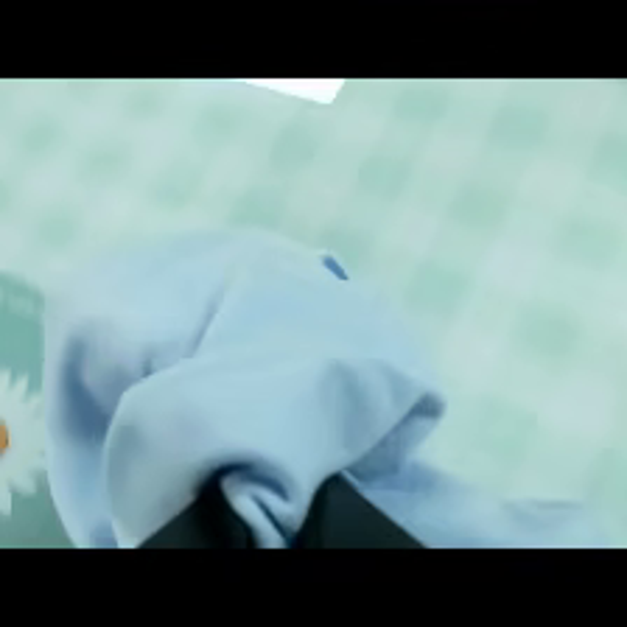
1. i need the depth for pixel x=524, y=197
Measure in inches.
Estimated at 18.6 in.
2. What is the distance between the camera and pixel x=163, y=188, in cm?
Its depth is about 53.2 cm.
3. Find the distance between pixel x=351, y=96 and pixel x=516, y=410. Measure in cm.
Straight line: 28.0 cm.
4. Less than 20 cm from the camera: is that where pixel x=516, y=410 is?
No.
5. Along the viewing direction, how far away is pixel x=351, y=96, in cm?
Roughly 51.8 cm.
